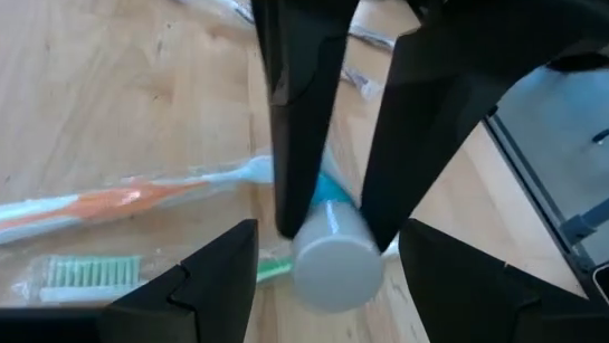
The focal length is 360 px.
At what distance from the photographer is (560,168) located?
2259 mm

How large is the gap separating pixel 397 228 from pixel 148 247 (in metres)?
0.104

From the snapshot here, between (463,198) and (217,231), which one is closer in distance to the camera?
(217,231)

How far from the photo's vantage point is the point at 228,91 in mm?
231

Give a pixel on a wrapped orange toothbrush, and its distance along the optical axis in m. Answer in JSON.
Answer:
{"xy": [81, 211], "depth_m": 0.143}

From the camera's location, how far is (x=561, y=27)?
80mm

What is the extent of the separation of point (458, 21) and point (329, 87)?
4.4 centimetres

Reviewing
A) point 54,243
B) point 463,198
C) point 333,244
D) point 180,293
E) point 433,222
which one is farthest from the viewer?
point 463,198

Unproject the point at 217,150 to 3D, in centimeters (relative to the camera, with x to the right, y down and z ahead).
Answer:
(-4.8, -1.2, 19.7)

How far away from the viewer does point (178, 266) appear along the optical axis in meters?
0.074

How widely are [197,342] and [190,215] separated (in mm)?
112

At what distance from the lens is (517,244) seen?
24.9cm

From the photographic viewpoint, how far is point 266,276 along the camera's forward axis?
0.157 metres

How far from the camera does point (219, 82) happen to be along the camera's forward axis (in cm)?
23.3

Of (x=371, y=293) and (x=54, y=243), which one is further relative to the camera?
(x=54, y=243)

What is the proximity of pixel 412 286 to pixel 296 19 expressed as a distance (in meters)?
0.074

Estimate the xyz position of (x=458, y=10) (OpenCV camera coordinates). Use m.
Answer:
(0.042, -0.044, 0.099)

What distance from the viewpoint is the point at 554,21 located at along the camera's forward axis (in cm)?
8.0
